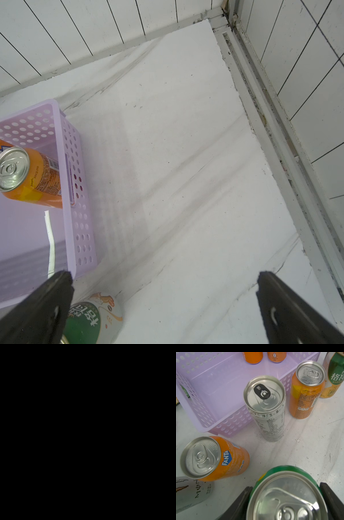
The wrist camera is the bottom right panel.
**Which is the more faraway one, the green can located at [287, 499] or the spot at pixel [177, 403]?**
The spot at pixel [177, 403], by depth.

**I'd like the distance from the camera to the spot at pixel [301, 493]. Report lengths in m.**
Maybe 0.065 m.

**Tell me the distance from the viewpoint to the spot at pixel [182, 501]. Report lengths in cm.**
I'd estimate 17.7 cm.

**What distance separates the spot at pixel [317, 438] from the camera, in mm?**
About 224 mm.

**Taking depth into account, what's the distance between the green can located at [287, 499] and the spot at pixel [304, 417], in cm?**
approx 21.1 cm

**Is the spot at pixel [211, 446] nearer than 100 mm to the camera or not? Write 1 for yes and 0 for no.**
0

